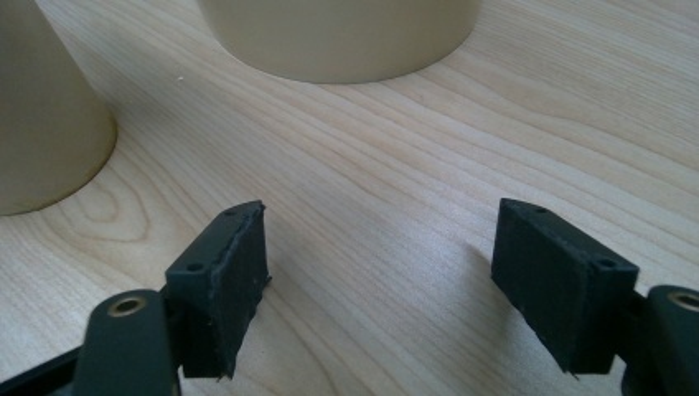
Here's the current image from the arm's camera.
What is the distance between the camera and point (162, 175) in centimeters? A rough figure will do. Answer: Roughly 12 cm from the viewpoint.
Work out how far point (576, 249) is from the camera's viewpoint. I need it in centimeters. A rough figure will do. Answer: Approximately 7 cm.
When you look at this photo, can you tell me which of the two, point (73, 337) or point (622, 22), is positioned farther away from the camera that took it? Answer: Point (622, 22), it's more distant.
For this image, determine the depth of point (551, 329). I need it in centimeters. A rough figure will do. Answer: That's 7 cm.
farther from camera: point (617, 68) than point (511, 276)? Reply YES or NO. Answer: YES.
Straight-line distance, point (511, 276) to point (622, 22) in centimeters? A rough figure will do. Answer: Straight line: 15 cm.
